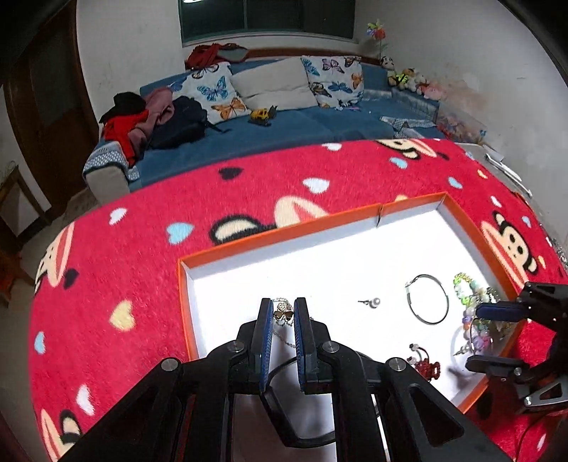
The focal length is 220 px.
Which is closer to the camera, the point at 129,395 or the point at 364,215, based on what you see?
the point at 129,395

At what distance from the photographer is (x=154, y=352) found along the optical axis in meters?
0.158

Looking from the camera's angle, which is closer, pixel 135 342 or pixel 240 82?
pixel 135 342

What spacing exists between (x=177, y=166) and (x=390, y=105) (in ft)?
7.306

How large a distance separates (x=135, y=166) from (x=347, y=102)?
1867 millimetres

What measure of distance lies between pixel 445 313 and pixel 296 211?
208 mm

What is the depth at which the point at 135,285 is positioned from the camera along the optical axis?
7.78 inches

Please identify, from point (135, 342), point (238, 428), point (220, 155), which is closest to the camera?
point (238, 428)

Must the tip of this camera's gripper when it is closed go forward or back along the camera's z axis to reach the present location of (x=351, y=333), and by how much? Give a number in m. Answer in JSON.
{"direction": "forward", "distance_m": 0.041}

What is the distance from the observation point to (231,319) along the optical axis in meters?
0.179

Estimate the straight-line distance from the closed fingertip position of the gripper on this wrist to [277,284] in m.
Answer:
0.069

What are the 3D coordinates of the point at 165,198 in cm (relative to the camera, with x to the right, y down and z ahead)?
(-17.4, -6.9, 28.1)

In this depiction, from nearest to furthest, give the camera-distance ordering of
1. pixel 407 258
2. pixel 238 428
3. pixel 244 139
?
1. pixel 238 428
2. pixel 407 258
3. pixel 244 139

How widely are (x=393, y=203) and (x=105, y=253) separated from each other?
1.214 ft

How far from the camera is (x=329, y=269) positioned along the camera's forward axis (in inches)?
8.23

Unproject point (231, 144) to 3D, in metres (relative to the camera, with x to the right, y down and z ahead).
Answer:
(-0.309, -0.590, 1.152)

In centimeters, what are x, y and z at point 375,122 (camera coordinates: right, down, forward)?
(74.4, -101.3, 146.6)

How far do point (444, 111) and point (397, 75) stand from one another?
2.571 ft

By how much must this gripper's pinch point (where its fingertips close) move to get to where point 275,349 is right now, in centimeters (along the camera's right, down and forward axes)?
(-0.7, 4.9, 3.4)

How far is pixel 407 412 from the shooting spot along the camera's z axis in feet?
0.139

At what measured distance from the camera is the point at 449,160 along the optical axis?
0.382 metres

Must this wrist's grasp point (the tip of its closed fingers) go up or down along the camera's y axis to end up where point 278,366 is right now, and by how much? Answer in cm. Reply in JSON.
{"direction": "down", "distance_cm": 6.1}

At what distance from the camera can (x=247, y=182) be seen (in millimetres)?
296

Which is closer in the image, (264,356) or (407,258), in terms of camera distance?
(264,356)

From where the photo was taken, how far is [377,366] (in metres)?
0.069

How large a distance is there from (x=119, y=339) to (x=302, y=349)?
0.199m

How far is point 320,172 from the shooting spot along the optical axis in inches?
12.23
